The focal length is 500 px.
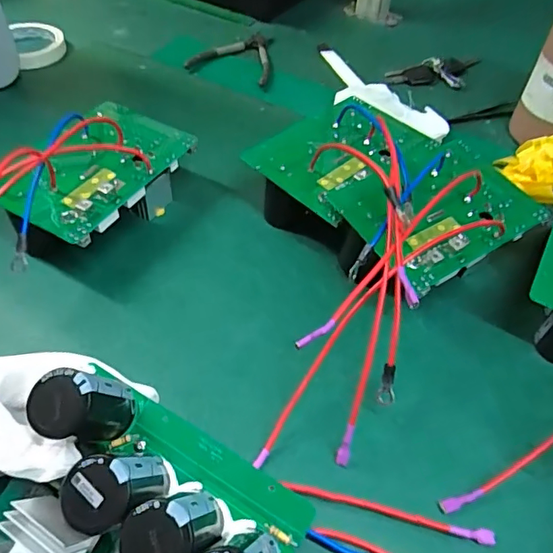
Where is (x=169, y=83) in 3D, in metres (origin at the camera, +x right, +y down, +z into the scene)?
(-0.131, -0.236, 0.617)

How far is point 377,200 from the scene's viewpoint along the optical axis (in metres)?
0.406

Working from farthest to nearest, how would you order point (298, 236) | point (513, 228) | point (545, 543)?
point (298, 236)
point (513, 228)
point (545, 543)

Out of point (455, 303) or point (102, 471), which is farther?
point (455, 303)

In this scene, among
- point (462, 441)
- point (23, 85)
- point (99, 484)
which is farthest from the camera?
point (23, 85)

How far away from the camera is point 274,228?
465mm

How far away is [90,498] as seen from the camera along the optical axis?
0.755 ft

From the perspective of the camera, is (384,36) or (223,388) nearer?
(223,388)

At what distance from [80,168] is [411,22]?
0.593 metres

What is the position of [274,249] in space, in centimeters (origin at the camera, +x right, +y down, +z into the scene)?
(-0.2, -2.5, 45.5)

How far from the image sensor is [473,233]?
0.394 metres

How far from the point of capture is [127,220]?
460mm

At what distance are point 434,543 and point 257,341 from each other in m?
0.181

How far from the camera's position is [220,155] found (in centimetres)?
52.7

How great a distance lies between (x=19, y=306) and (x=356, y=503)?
0.967ft

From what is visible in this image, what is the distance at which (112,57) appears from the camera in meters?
0.658

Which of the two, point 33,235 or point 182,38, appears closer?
point 33,235

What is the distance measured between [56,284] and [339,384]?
0.242 metres

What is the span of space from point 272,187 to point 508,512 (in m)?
0.311

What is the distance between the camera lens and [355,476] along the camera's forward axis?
325mm

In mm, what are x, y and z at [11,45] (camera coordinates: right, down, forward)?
(-301, -262, 570)

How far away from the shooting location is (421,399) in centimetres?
36.0

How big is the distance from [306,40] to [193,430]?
61.8 cm
